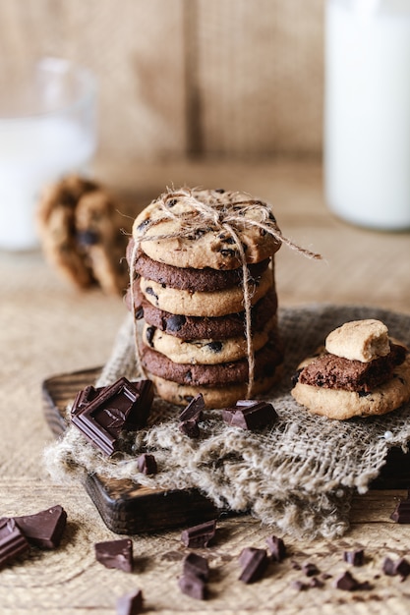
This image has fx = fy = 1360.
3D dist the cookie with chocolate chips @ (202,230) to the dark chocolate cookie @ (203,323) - 4.0 cm
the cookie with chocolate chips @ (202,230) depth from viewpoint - 57.4 cm
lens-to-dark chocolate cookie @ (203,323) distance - 58.2 cm
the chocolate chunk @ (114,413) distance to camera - 58.0 cm
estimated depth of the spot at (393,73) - 76.1 cm
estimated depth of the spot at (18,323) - 74.5 cm
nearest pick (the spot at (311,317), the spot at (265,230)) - The spot at (265,230)
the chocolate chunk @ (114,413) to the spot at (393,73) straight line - 29.1 cm
